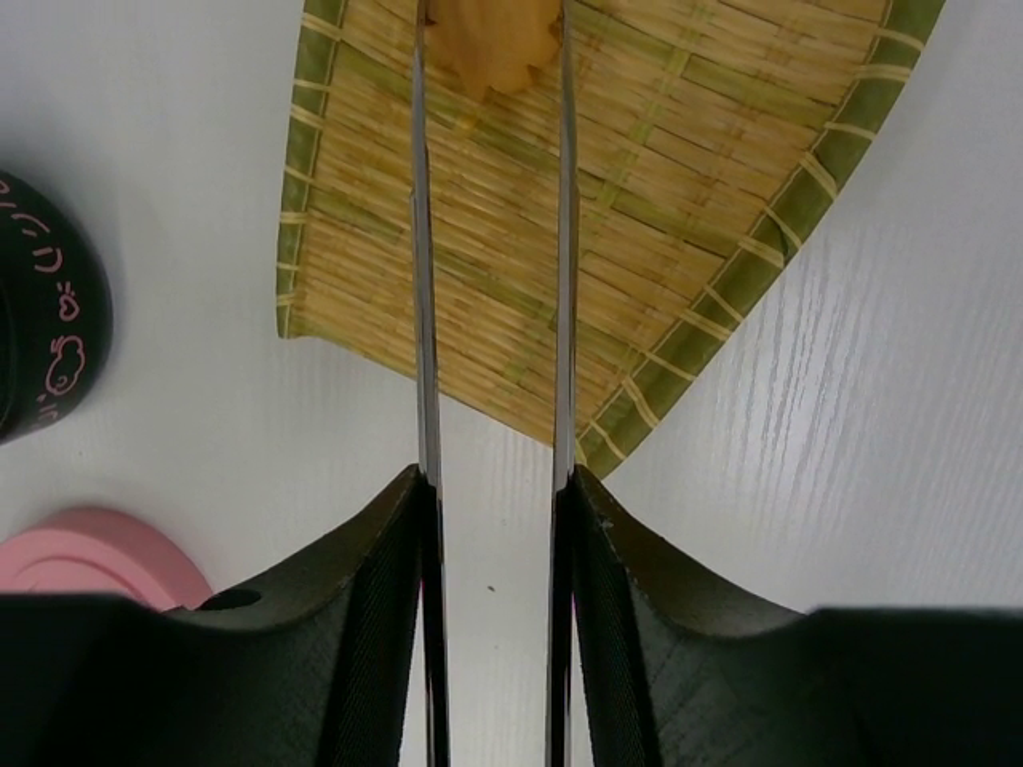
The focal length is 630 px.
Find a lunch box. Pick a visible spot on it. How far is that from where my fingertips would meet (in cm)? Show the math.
Where the fingertips would meet: pixel (495, 474), depth ≈ 14.9 cm
Lunch box: pixel (40, 312), depth ≈ 22.8 cm
Forward = object depth - fingertip depth = 22.8 - 14.9 = 7.9 cm
Right of the fingertips ≈ -17.0 cm
Down from the fingertips ≈ -4.8 cm
Distance = sqrt(forward^2 + right^2 + down^2) = sqrt(7.9^2 + (-17.0)^2 + (-4.8)^2) = 19.4 cm
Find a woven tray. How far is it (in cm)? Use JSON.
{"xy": [720, 176], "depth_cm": 19.3}
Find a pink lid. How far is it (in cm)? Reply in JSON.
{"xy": [88, 560], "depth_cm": 28.1}
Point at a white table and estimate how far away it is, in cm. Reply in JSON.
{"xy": [831, 448], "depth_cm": 22.5}
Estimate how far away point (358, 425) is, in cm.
25.8
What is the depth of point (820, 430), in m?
0.224
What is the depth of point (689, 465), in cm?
23.6
